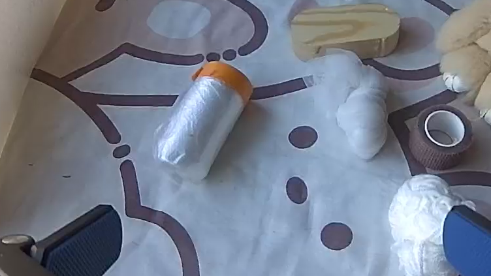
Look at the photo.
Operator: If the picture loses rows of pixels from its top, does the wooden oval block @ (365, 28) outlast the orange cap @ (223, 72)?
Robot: No
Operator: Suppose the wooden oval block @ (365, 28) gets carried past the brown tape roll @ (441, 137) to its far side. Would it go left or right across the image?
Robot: Right
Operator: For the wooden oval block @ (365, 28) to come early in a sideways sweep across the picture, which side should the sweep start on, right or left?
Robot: Right
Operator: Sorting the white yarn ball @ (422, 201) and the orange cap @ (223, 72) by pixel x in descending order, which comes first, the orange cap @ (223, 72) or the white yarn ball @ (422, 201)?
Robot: The white yarn ball
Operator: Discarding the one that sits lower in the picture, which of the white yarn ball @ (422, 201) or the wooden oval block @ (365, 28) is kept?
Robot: The wooden oval block
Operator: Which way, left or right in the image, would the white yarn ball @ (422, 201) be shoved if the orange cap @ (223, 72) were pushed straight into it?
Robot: Right
